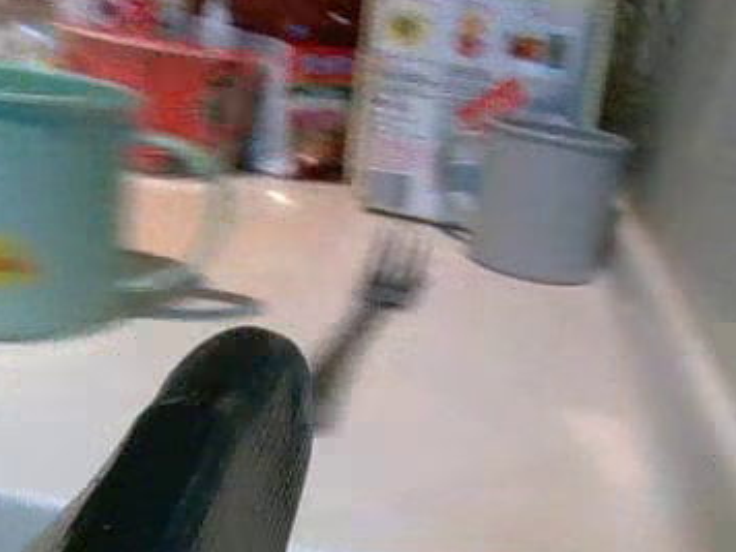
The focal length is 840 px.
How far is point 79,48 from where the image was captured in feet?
1.810

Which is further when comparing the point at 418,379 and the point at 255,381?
the point at 418,379

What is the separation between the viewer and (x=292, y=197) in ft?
1.856

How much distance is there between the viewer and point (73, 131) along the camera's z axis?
0.271 metres

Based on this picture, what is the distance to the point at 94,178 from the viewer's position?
0.918 feet

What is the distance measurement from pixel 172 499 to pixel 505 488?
0.187m

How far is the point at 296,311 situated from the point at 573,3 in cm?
25.7

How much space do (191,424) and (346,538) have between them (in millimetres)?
140

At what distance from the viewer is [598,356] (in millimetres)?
359

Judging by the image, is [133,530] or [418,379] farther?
[418,379]

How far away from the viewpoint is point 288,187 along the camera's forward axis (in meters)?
0.589

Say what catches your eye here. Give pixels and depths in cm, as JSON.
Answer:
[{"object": "grey cup", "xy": [540, 197], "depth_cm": 44.6}, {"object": "fork", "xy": [362, 298], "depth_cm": 38.6}]

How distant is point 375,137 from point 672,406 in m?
0.298

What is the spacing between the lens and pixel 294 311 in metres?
0.357

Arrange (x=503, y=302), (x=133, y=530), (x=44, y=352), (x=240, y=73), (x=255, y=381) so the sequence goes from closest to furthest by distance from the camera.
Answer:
(x=133, y=530) → (x=255, y=381) → (x=44, y=352) → (x=503, y=302) → (x=240, y=73)

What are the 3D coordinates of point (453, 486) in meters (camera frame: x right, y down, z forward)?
(0.025, 0.061, 0.238)

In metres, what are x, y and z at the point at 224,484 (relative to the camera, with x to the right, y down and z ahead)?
(-0.012, 0.017, 0.071)

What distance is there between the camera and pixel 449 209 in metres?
0.534
